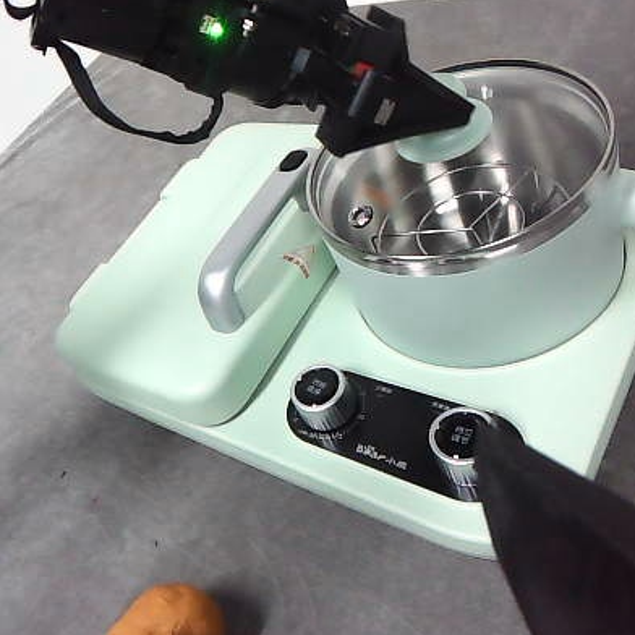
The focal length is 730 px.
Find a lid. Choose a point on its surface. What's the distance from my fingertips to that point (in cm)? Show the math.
Where the fingertips would meet: at (224, 451), depth ≈ 12.3 cm
Lid: at (402, 214), depth ≈ 39.7 cm
Forward = object depth − fingertip depth = 39.7 − 12.3 = 27.4 cm
Right of the fingertips ≈ 9.9 cm
Down from the fingertips ≈ -6.3 cm
Distance = √(forward² + right² + down²) = √(27.4² + 9.9² + (-6.3)²) = 29.8 cm
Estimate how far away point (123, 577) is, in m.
0.47
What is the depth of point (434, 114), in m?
0.36
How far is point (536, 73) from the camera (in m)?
0.40
